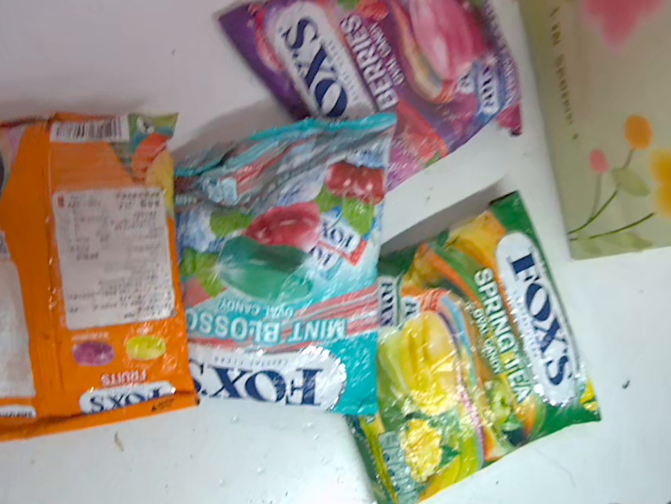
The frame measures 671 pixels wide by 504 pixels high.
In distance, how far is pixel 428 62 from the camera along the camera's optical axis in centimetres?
29.5

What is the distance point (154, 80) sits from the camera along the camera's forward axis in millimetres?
301

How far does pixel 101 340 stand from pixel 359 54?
0.193 metres

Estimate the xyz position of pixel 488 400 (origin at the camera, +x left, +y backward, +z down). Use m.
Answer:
(-0.086, -0.297, 0.077)

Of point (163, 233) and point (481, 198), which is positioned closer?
point (163, 233)

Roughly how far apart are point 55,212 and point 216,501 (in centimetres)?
16.8

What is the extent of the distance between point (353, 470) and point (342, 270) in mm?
120

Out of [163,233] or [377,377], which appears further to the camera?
[377,377]

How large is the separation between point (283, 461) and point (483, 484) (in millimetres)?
124

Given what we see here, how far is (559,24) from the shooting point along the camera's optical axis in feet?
1.031

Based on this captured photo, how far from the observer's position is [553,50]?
1.066 ft

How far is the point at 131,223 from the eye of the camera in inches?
9.52

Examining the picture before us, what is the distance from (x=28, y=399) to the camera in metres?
0.246

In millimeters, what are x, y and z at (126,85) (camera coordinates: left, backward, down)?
(120, -297, -89)

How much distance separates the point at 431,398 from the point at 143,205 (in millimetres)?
177

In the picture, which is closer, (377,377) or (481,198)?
(377,377)

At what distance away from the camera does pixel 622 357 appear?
35.1cm

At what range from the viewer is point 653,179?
0.265 metres

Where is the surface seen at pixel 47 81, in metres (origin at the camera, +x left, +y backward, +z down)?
(0.161, -0.288, -0.089)

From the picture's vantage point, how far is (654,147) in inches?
10.22

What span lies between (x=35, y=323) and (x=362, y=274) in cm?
15.6

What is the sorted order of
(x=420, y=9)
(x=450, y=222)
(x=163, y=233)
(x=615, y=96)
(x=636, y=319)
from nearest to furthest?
(x=163, y=233)
(x=615, y=96)
(x=420, y=9)
(x=450, y=222)
(x=636, y=319)

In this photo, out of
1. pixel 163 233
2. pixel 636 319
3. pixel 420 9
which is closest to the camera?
pixel 163 233
